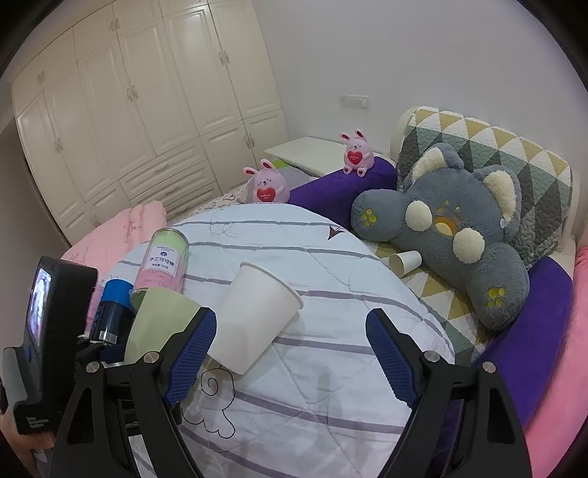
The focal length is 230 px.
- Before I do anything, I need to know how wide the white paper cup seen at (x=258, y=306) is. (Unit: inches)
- approximately 2.2 inches
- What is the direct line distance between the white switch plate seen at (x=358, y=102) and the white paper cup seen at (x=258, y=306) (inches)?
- approximately 51.2 inches
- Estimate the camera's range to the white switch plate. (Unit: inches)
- approximately 40.7 inches
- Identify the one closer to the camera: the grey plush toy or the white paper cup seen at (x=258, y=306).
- the white paper cup
